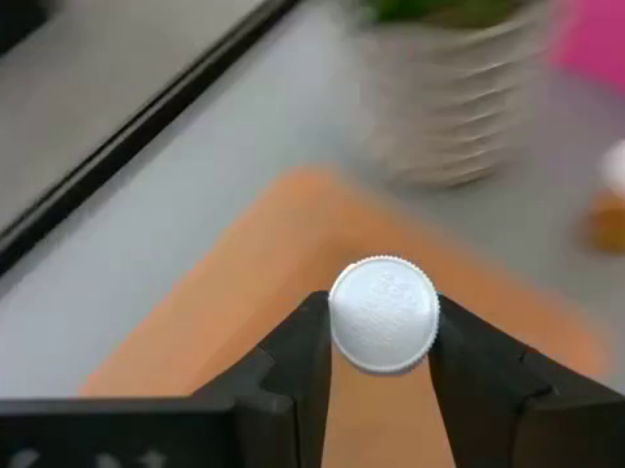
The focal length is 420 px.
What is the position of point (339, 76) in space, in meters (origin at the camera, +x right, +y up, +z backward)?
(0.024, 0.136, -0.362)

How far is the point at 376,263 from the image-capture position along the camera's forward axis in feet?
0.318

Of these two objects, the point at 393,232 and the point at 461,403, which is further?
the point at 393,232

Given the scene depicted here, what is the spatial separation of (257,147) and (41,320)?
197 millimetres

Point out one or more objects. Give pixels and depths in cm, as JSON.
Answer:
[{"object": "white ribbed cap", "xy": [384, 316], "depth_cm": 9.1}]

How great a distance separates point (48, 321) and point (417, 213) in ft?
0.867

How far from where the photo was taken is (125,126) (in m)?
0.371

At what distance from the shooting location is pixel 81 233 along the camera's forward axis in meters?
0.335

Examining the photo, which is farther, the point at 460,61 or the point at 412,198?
the point at 412,198

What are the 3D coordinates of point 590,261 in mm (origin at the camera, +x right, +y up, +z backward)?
(171, -17, -246)

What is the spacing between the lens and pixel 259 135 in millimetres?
347

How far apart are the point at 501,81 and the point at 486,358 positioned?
179 millimetres

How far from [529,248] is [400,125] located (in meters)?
0.113

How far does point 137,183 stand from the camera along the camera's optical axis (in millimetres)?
348

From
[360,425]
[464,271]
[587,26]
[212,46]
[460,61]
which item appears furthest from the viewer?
[212,46]

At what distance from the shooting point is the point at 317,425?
8.2 centimetres

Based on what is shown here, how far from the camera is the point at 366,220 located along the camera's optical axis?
29.1 cm

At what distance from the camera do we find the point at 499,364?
0.066 m
